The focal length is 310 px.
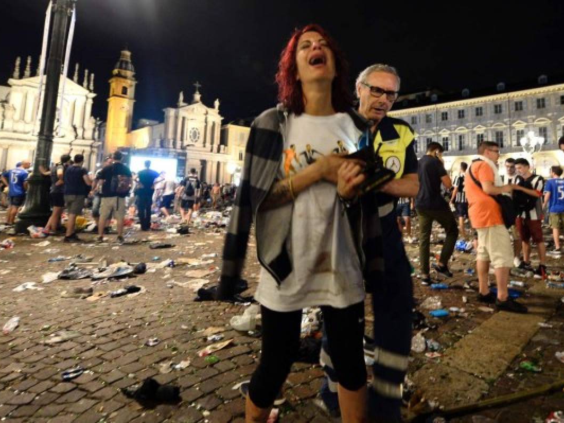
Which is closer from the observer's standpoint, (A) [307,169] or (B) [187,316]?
(A) [307,169]

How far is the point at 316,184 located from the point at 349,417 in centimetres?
105

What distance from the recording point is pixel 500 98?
4206cm

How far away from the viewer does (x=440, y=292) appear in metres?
4.71

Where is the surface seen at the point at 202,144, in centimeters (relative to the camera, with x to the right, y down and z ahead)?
(-1340, -1130, 5218)

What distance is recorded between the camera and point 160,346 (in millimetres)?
2873

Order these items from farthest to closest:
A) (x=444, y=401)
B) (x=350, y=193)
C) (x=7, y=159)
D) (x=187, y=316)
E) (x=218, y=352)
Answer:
(x=7, y=159) → (x=187, y=316) → (x=218, y=352) → (x=444, y=401) → (x=350, y=193)

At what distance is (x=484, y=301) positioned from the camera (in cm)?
423

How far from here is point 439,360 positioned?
2.73m

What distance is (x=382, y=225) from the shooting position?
1.92m

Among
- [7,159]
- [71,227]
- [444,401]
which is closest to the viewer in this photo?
[444,401]

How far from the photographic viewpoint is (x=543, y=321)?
360 centimetres

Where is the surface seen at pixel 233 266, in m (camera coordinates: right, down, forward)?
(-0.23, 0.26, 1.46)

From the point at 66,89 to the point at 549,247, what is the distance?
56.0 meters

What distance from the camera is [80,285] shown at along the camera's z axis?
470 cm

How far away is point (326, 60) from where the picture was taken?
1.46 meters

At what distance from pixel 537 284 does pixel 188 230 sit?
9.45m

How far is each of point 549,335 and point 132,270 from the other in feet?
19.0

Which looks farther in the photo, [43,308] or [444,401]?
[43,308]

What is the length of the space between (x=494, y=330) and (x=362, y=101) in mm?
2861

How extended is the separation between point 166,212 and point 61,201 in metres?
5.65

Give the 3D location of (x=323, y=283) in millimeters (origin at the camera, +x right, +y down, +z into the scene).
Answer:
(180, 314, 1380)

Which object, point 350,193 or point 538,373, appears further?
point 538,373
